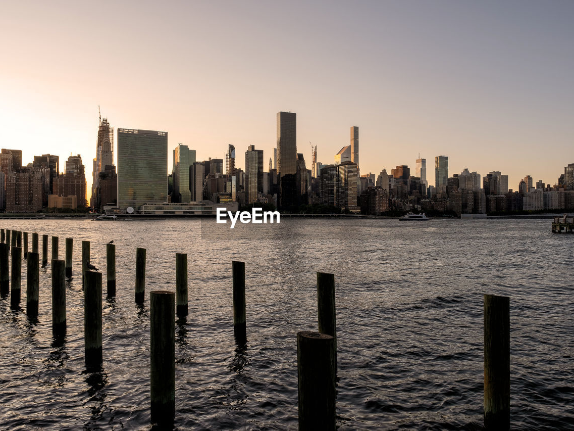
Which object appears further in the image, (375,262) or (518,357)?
(375,262)

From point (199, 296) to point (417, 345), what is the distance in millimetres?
13104

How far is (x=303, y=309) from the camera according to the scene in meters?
21.0

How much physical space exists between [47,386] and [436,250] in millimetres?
54788

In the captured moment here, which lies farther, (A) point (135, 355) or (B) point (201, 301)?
(B) point (201, 301)

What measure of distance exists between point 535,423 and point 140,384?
1022cm

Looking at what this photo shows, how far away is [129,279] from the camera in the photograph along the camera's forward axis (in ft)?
97.2

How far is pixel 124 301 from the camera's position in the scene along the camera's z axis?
2235 cm

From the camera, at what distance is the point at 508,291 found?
26575 millimetres

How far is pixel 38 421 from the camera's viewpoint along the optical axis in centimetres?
1006

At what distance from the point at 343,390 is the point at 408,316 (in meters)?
9.37

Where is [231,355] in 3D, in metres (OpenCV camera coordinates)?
(-1.86, 4.72, 14.21)

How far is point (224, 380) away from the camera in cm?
1225

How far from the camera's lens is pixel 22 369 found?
13119mm

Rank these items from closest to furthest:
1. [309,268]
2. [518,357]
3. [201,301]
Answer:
1. [518,357]
2. [201,301]
3. [309,268]

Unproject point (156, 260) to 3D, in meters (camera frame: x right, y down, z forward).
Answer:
(-13.13, 4.61, 42.98)

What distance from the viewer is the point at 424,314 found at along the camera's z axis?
20.3m

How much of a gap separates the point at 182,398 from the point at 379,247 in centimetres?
5601

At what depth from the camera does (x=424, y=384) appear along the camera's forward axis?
1200 cm

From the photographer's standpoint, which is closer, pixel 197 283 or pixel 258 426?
pixel 258 426

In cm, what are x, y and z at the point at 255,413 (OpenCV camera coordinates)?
(-76, 484, 1036)

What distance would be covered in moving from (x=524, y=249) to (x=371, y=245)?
73.5ft

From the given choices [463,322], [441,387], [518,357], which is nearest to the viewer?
[441,387]
